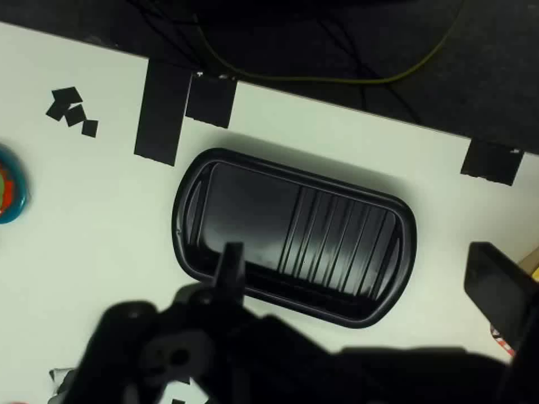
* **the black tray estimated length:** 26 cm
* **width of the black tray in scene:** 15 cm
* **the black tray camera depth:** 45 cm
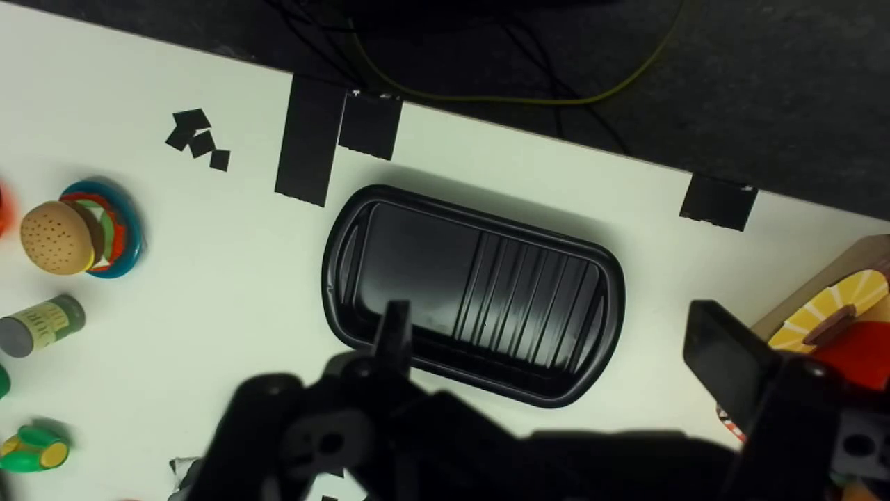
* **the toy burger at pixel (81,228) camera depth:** 46 cm
